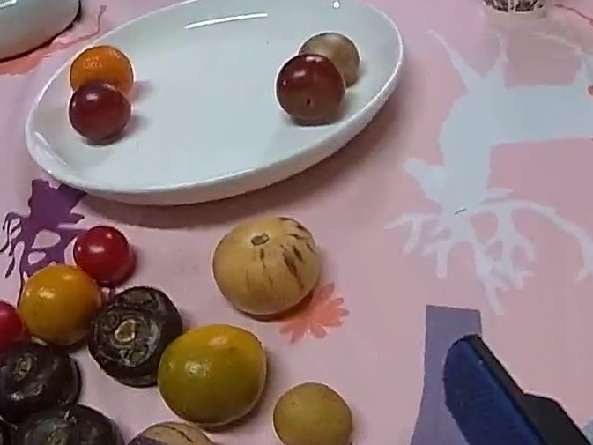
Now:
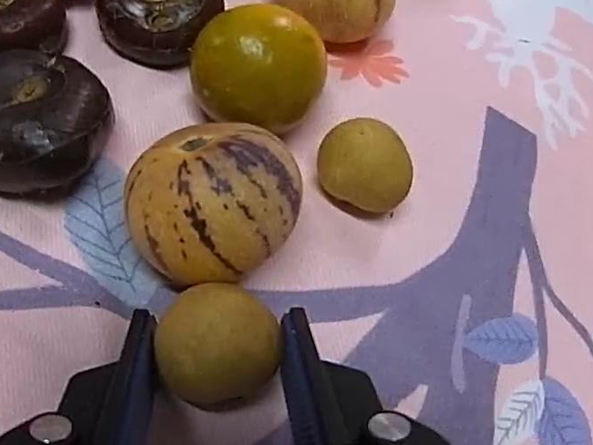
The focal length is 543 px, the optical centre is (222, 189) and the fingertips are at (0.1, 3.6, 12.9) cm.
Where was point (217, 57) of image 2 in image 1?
[172, 383]
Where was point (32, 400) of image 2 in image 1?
out of view
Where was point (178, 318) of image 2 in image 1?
out of view
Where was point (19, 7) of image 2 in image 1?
[35, 374]
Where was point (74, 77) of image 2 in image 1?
[83, 424]
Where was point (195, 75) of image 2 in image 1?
[164, 398]
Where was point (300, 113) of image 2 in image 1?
[253, 396]
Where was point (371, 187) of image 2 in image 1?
[314, 438]
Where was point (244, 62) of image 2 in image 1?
[191, 382]
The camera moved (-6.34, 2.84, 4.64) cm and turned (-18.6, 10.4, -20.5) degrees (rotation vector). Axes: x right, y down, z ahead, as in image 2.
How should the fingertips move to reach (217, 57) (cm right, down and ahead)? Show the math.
Same point in image 1: (172, 383)
Lens distortion: small
With the camera's turn undone = (172, 383) rotated by (18.6, -10.4, 20.5) degrees = (42, 160)
Parallax in x = 42 − 217 = -175 px
Pixels from centre = 42 − 222 = -180 px
Depth = (focal length × move right − pixels from centre × move ahead) / parallax = (543 × (-6.34) − (-180) × 4.64) / (-175) = (-3442.62 − (-835.2)) / (-175) = -2607.42 / (-175) = 14.9 cm
Right of the camera = (x − centre x) × depth / focal length = (217 − 222) × 14.9 / 543 = -0.1 cm
Down from the camera = (y − centre y) × depth / focal length = (57 − 189) × 14.9 / 543 = -3.6 cm
Offset = (right, down, depth) − fingertips = (-0.1, -3.6, 14.9) − (0.1, 3.6, 12.9) = (-0.2, -7.2, 2.0) cm
Between the fingers? no
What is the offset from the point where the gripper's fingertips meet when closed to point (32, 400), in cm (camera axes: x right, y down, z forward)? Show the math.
Same point in image 1: out of view, so can't triangulate
Depth ≈ 11.5 cm
Right of the camera ≈ -4.5 cm
Down from the camera ≈ 5.0 cm
Offset = (right, down, depth) − fingertips = (-4.5, 5.0, 11.5) − (0.1, 3.6, 12.9) = (-4.6, 1.4, -1.4) cm
Between the fingers? maybe
